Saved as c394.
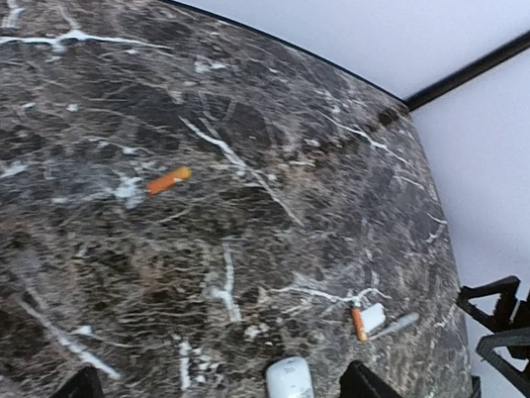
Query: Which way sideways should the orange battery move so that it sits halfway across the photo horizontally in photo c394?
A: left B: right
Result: B
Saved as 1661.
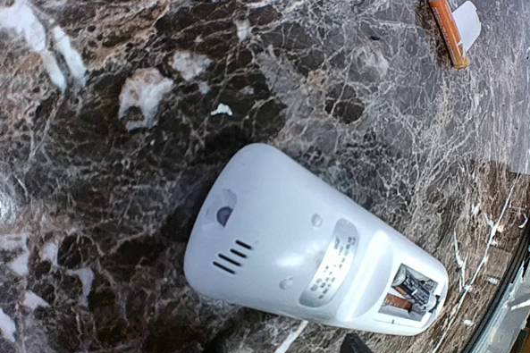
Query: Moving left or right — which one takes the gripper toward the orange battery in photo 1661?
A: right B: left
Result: A
